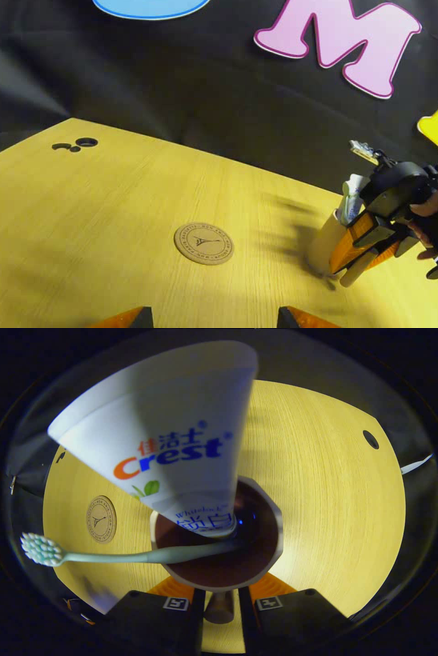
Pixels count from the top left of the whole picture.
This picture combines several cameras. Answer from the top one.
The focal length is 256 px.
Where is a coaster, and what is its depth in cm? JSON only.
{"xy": [204, 243], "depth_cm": 36.5}
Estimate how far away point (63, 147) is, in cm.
47.2
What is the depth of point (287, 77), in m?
0.492
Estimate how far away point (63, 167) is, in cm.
41.3
